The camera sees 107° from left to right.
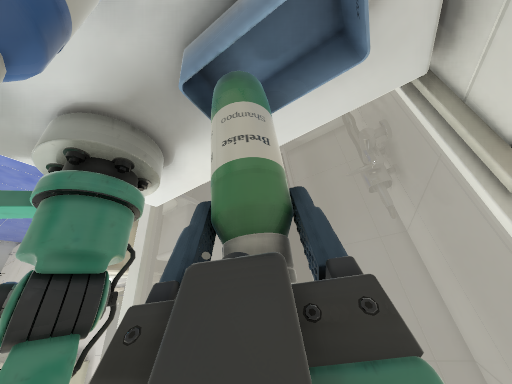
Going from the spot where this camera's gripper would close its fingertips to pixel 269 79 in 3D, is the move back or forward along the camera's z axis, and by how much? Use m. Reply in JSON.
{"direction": "forward", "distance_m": 0.089}

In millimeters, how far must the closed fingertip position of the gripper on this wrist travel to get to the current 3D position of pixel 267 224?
35

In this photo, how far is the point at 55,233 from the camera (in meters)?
0.18

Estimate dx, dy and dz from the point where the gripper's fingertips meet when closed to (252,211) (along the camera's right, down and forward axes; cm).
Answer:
(0.1, 0.1, -3.4)

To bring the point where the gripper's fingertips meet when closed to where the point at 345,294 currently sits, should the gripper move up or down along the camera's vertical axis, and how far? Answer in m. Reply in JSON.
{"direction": "down", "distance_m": 0.019}

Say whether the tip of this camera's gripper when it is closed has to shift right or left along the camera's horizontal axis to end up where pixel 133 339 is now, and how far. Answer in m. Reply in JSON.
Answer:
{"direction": "left", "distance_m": 0.031}

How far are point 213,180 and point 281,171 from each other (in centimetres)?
4.1

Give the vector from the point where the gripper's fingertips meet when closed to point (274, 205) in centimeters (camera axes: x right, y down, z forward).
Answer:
(1.2, -0.2, -3.1)

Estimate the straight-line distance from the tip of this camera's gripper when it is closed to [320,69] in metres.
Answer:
0.15

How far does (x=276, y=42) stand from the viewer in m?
0.19

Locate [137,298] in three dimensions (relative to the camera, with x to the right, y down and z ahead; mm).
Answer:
(-282, 254, 451)

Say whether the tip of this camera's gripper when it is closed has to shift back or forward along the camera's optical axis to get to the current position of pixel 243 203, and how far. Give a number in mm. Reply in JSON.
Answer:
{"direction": "back", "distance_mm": 34}

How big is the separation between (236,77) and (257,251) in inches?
5.27

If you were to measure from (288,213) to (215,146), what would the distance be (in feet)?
0.21

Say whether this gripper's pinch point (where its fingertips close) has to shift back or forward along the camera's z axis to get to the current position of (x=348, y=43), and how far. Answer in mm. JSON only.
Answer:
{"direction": "forward", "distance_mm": 47}

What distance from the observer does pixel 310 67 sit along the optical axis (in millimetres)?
189

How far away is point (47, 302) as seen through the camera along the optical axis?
0.17m

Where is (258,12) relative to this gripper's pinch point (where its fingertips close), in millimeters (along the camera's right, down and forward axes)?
(4, -132, 2)

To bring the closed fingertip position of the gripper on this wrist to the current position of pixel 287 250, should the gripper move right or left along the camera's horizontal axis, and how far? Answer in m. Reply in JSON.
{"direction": "right", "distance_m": 0.018}

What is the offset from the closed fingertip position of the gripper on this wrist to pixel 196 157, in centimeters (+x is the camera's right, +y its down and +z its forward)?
(-10.0, -6.8, 20.0)
